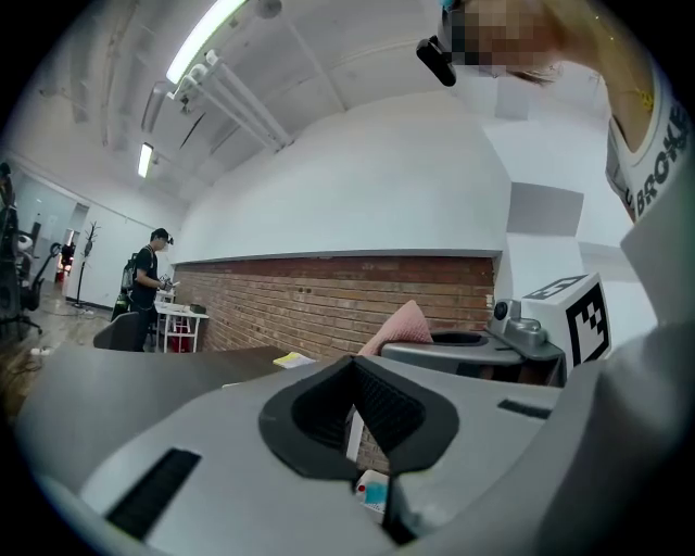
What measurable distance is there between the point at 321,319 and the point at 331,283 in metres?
0.238

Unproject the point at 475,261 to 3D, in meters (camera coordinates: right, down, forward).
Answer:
(0.655, -0.070, 0.730)

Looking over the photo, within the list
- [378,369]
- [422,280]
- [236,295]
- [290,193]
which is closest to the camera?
[378,369]

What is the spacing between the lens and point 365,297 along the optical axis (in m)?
0.934

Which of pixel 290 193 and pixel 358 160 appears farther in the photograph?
pixel 290 193

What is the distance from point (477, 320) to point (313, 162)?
5.467ft

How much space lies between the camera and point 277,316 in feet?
3.861

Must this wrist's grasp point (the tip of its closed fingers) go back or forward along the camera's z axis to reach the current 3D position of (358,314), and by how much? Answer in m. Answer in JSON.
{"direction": "forward", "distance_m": 0.814}

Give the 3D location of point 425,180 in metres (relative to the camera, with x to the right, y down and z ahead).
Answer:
(0.429, -0.532, 0.805)

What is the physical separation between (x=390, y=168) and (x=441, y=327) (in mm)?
975

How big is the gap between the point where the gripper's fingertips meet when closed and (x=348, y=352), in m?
0.875

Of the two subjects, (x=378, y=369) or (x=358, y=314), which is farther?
(x=358, y=314)

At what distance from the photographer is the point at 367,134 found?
1104 millimetres

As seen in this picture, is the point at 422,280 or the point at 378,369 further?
the point at 422,280

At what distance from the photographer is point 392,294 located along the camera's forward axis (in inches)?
34.41

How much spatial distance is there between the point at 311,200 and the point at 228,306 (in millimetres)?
1407

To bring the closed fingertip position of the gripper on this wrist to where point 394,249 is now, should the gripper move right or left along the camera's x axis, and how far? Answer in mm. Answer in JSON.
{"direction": "right", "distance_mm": 218}

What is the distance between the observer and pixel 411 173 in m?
0.852

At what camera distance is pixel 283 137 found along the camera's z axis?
150.0 cm

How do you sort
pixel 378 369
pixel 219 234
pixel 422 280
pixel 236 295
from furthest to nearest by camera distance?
pixel 219 234
pixel 236 295
pixel 422 280
pixel 378 369

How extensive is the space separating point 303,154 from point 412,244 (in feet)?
4.744

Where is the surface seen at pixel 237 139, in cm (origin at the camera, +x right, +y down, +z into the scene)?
(-172.5, -208.5, 179.3)

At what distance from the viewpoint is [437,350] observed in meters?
0.101

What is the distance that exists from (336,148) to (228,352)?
1.728 meters

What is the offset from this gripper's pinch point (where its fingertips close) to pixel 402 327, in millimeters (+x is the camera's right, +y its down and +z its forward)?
(36, -10, 19)

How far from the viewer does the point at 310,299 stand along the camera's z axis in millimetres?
1087

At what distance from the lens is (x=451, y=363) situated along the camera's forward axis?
0.291ft
